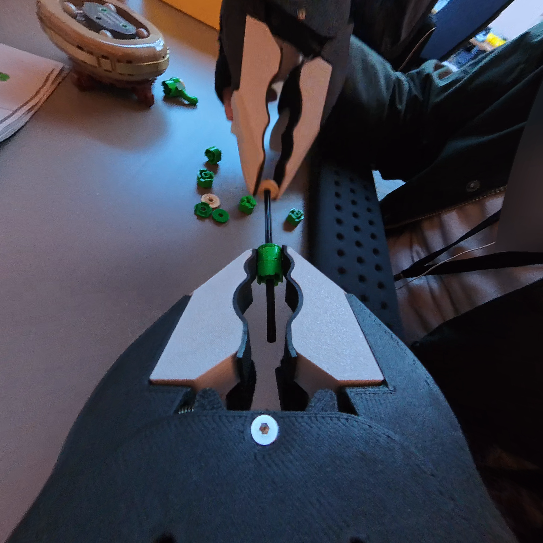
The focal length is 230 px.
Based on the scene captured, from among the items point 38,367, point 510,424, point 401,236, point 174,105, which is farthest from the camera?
point 401,236

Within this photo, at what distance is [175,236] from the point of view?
194mm

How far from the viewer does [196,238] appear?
20.0cm

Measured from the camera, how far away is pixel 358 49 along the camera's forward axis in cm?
26.4

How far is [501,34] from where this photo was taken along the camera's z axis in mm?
2712

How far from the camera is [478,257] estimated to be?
0.758 ft

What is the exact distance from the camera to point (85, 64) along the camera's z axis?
205 millimetres

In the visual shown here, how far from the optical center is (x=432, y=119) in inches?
11.97

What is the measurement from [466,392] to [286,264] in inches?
9.21

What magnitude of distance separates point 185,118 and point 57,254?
0.211 metres

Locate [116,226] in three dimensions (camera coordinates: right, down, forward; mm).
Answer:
(-122, -36, 179)

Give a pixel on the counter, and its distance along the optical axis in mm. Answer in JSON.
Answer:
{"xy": [88, 220], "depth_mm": 174}

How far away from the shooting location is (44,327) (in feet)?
0.444

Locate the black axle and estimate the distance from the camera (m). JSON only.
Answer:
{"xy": [267, 216], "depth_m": 0.162}

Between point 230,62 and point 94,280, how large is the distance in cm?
16.7

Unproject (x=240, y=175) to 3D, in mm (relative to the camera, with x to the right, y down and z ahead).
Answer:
(-36, -109, 259)

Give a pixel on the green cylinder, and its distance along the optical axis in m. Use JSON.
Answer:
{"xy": [269, 263], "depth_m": 0.133}

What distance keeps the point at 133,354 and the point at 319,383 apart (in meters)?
0.058

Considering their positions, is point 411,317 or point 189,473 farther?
point 411,317

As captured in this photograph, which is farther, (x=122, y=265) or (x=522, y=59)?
(x=522, y=59)
